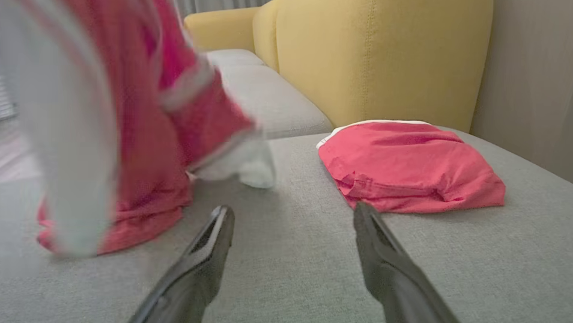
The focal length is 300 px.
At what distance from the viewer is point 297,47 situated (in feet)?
3.817

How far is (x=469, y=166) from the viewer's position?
0.993ft

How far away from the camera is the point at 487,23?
2.031ft

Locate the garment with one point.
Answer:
(139,148)

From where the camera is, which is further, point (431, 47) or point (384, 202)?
point (431, 47)

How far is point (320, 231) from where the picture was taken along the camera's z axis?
0.267 metres

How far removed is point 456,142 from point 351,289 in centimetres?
23.0

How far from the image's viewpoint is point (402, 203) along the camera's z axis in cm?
28.4

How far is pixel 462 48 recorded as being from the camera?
0.628 metres

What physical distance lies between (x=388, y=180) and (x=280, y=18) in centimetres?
133.4

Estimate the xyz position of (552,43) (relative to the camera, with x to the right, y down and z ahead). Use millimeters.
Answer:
(481, -215, 532)

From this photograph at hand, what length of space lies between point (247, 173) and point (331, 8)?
23.22 inches

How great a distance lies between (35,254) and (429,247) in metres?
0.359

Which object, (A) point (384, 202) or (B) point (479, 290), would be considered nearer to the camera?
(B) point (479, 290)

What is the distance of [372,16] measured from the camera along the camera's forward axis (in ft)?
1.958

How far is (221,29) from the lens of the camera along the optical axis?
8.920 ft

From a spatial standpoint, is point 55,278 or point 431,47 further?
point 431,47

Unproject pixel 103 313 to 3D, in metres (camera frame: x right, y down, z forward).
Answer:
(-0.135, 0.112, 0.206)
